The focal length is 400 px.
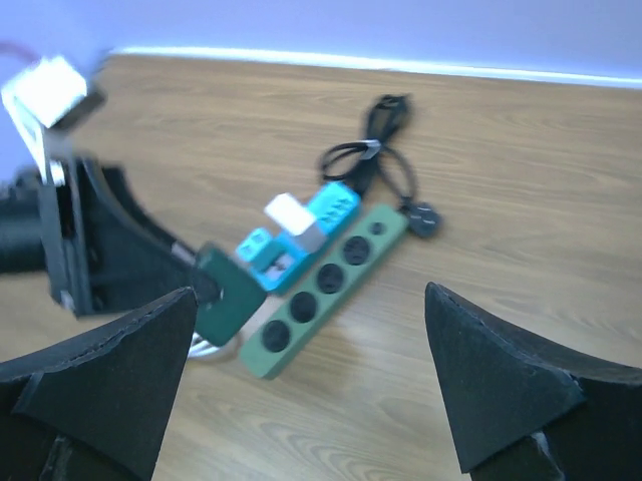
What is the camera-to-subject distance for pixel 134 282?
25.9 cm

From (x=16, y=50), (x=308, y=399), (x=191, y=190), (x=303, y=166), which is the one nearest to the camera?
(x=308, y=399)

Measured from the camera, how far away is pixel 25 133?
0.801ft

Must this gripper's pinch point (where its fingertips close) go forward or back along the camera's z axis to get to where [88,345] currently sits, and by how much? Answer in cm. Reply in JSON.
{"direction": "back", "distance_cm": 5.8}

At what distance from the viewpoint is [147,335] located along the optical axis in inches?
4.34

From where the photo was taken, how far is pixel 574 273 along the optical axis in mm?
415

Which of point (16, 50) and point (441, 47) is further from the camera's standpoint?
point (16, 50)

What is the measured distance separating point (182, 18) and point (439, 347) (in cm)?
75.5

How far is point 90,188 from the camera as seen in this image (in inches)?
9.45

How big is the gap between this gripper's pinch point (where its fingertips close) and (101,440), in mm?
80

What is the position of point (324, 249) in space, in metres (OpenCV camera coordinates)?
(0.002, 0.007, 0.494)

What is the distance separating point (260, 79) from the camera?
26.02 inches

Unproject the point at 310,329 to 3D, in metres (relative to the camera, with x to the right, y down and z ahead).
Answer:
(-0.014, 0.096, 0.445)

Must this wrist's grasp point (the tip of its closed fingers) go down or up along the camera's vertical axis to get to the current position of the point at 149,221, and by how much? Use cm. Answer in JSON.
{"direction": "up", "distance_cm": 3.7}

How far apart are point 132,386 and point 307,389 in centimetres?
36.8

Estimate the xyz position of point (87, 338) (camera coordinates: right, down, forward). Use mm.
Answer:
(-57, 23, 96)

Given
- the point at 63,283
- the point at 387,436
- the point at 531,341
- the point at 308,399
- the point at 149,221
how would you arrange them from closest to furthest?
the point at 531,341 → the point at 63,283 → the point at 149,221 → the point at 387,436 → the point at 308,399

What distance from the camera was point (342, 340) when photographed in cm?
45.6

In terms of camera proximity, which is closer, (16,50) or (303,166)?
(303,166)

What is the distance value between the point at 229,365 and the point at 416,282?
247mm

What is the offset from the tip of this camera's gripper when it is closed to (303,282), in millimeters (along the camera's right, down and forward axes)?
(-18, 26, 317)

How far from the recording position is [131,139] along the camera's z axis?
693 mm

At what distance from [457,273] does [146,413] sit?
0.396m

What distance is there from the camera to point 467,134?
0.513 meters

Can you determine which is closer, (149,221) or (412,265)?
(149,221)

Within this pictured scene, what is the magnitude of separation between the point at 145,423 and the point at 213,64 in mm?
722

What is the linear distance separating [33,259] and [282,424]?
0.302 metres
